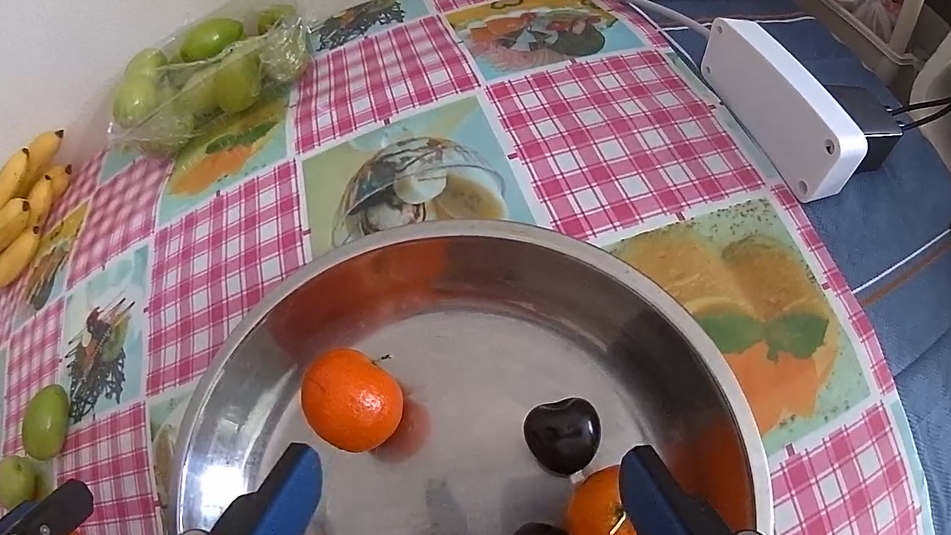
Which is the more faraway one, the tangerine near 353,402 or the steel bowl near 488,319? the steel bowl
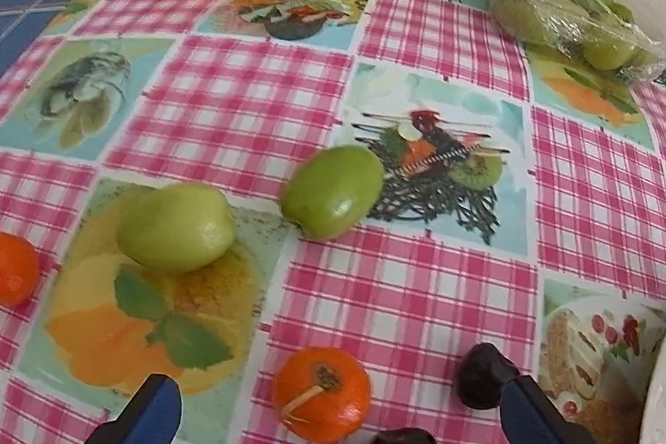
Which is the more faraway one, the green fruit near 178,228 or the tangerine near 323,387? the green fruit
